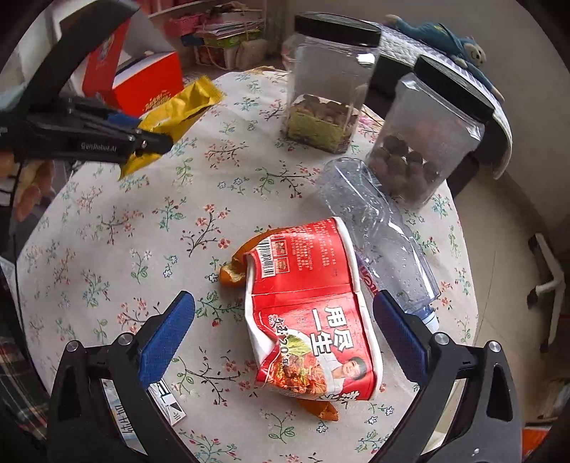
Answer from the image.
For the spot at pixel 241,191 versus the spot at pixel 249,379, the deeper object is the spot at pixel 241,191.
The estimated depth of the spot at pixel 405,74 from the camera is 312 mm.
Checking the spot at pixel 431,228 against the spot at pixel 221,341, the farther from the camera turns out to be the spot at pixel 431,228.
The spot at pixel 213,286 lies at roughly 187 mm from the camera.
The spot at pixel 130,234 has a depth from the camera of 202 mm.
